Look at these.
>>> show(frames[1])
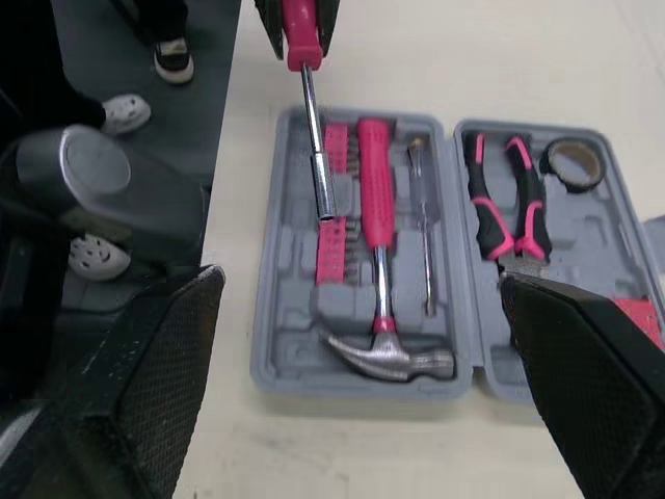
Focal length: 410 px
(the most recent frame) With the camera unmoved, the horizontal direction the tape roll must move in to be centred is left.
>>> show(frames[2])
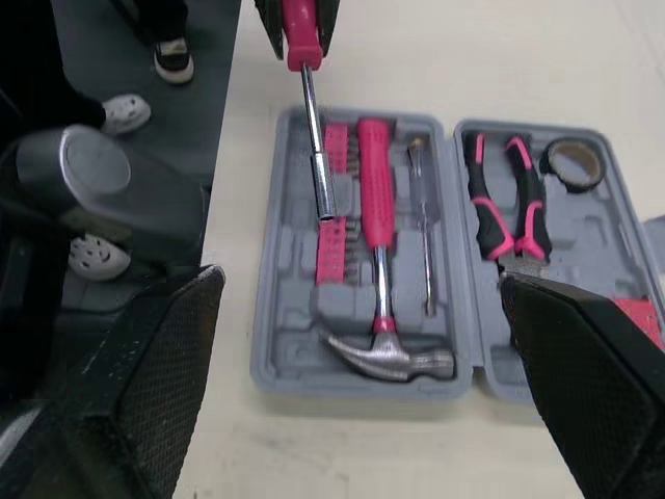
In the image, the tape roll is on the right.
